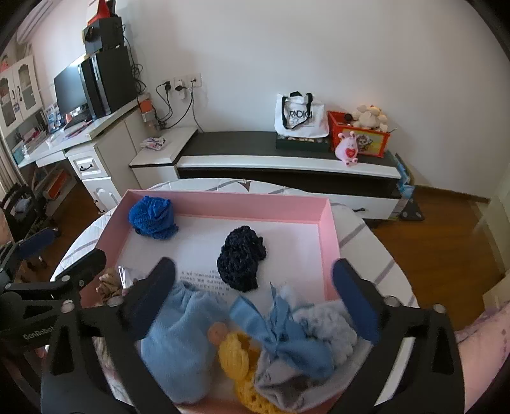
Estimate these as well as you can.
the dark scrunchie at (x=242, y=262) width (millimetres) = 47
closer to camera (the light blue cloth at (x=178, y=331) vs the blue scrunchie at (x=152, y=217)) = light blue cloth
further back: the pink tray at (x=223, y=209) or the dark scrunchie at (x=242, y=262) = pink tray
